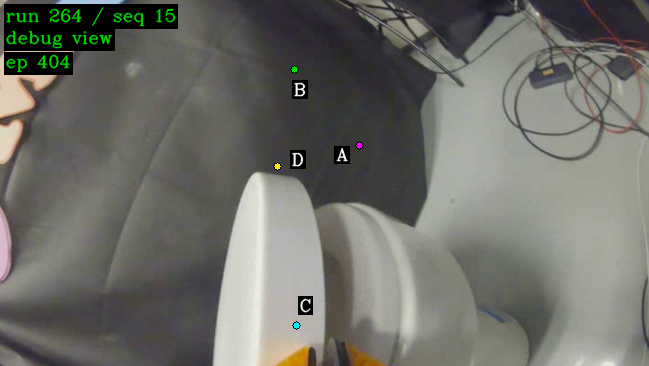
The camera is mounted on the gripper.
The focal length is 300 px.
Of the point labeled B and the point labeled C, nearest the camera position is the point labeled C.
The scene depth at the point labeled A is 77.9 cm.
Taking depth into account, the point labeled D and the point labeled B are 28.6 cm apart.
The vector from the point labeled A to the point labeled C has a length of 68.8 cm.
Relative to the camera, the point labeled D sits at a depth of 68.6 cm.
